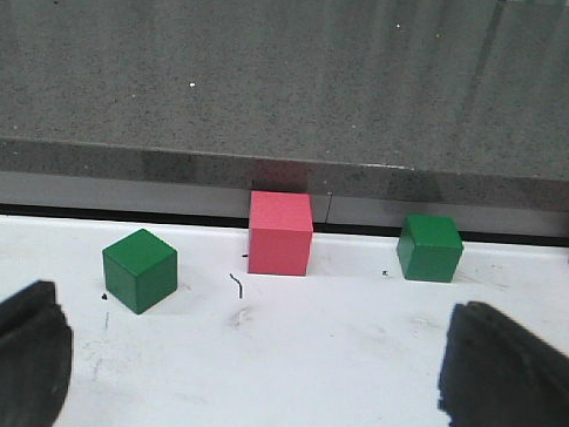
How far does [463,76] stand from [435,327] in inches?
15.64

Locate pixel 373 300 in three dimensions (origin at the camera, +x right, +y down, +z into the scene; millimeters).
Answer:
(87, 85, 565)

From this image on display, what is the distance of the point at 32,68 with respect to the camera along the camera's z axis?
67.4cm

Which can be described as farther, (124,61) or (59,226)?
(124,61)

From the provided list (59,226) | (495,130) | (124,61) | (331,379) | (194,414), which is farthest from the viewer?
(124,61)

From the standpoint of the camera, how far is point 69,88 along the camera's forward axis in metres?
0.645

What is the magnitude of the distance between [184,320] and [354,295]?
0.167 metres

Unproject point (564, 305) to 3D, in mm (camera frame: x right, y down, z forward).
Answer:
(278, 91, 586)

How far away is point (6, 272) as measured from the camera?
0.541m

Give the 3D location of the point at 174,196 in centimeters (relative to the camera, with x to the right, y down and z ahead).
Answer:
(-11.7, -1.8, 60.8)

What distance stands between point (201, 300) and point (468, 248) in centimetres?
30.4

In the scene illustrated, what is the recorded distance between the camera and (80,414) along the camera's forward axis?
0.435m

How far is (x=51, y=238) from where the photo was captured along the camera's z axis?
585mm

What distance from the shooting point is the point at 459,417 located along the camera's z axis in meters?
0.101

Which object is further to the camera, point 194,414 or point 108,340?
point 108,340

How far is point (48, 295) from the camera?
9.4 centimetres

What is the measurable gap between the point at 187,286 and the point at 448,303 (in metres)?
0.256

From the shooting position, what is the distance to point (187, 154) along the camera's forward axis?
0.570 m

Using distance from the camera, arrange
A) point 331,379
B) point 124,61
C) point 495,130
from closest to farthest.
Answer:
point 331,379 < point 495,130 < point 124,61

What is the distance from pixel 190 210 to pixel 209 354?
0.182 meters

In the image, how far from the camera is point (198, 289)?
0.551 m

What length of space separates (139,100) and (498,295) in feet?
1.425

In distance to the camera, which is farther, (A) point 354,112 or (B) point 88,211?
(A) point 354,112
